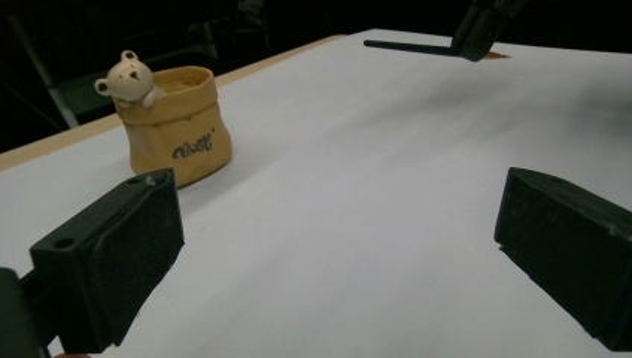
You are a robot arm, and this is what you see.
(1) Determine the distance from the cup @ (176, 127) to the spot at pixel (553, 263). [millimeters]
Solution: 238mm
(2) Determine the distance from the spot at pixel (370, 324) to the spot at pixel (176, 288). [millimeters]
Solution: 113mm
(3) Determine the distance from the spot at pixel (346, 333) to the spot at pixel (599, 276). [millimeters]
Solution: 120mm
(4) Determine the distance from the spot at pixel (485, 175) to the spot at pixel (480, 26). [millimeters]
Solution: 126mm
